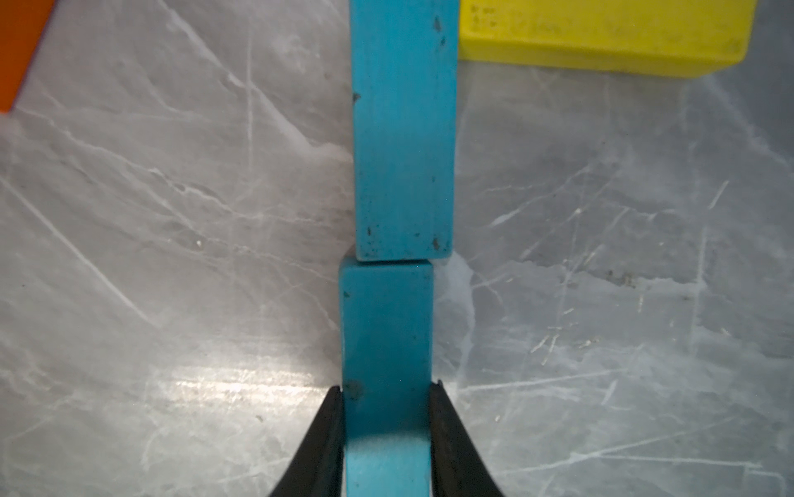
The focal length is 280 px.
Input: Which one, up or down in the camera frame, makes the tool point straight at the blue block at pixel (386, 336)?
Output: The answer is up.
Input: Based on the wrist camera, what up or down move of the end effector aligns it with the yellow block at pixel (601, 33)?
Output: Roughly 0.102 meters up.
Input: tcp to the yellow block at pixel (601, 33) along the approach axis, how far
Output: 0.034 meters along the approach axis.
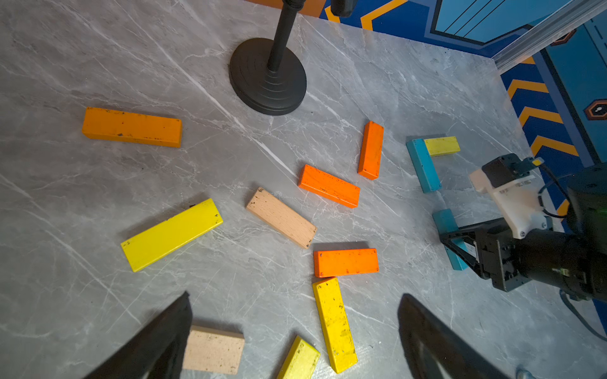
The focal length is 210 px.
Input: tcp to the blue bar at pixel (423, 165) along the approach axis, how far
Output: 0.279 meters along the approach axis.
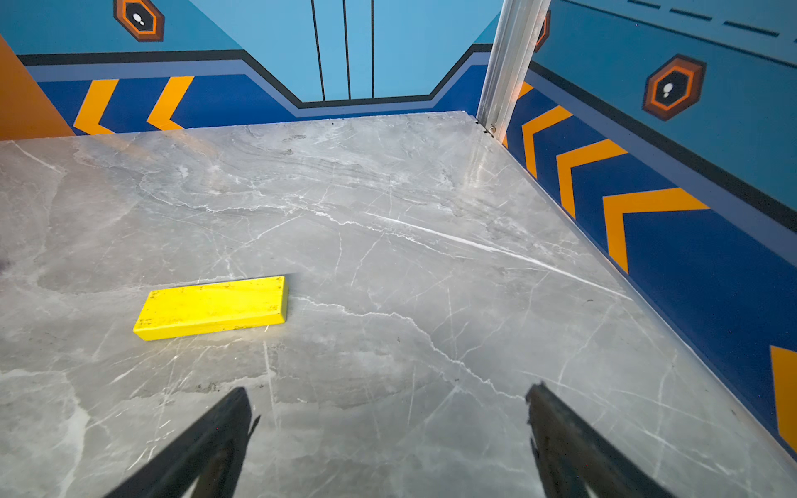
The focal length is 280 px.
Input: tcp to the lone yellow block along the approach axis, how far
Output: 0.086 meters along the approach axis.
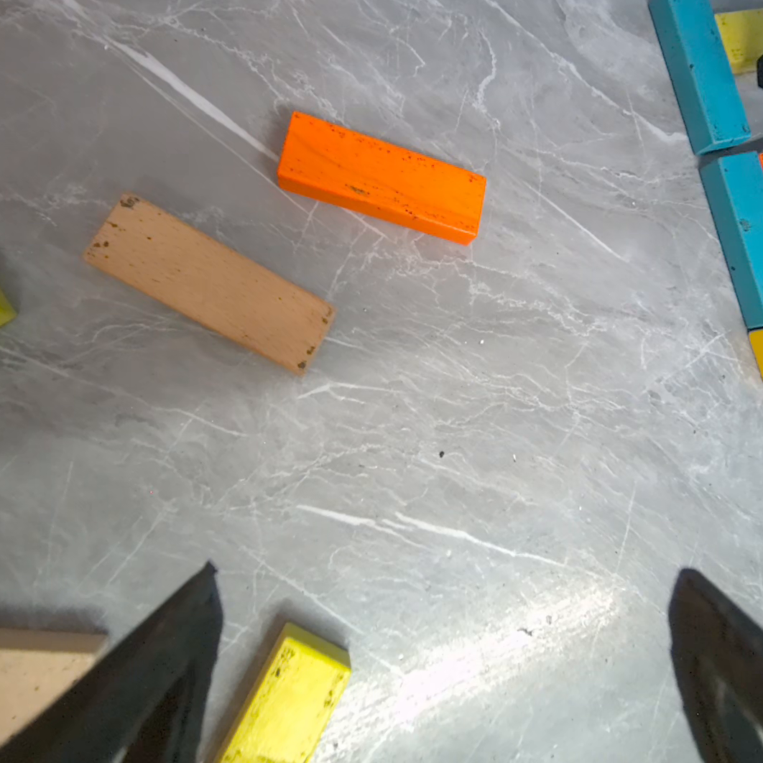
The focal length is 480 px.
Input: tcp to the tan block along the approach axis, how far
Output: 0.109 meters along the approach axis.
